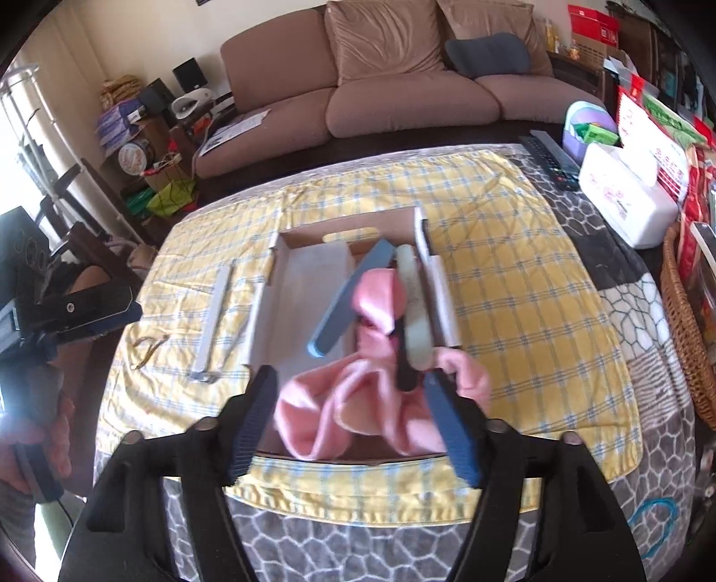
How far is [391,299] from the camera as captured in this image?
22.5 centimetres

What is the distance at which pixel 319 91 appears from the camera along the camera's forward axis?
1065 millimetres

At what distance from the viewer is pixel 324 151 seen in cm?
92.5

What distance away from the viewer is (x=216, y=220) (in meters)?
0.516

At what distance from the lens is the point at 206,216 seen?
1.787 ft

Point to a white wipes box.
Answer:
[627, 204]

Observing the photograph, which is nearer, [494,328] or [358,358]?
[358,358]

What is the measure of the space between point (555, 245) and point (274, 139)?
0.961 meters

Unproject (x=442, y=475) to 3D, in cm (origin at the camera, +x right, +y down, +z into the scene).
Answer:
(7.7, 15.1, 18.9)

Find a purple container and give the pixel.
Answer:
[586,130]

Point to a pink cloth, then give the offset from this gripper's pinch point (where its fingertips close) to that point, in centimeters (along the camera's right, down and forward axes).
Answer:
(358,403), offset (0.4, 3.7, 5.4)

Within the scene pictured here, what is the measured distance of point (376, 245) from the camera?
12.73 inches

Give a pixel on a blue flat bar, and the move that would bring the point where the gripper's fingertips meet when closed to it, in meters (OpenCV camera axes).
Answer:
(347, 293), offset (-0.005, -0.040, 0.127)

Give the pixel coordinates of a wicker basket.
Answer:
(684, 331)

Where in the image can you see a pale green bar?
[413, 305]

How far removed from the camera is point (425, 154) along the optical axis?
474 mm

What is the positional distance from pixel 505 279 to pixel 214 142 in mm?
1186

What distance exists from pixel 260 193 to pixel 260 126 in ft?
1.956

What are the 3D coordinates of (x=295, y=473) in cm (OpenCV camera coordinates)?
(-5.2, 16.4, 21.5)

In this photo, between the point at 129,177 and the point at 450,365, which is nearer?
the point at 450,365

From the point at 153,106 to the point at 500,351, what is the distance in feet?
6.631

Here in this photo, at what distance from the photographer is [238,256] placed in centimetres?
41.7

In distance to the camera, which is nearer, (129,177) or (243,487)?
(243,487)
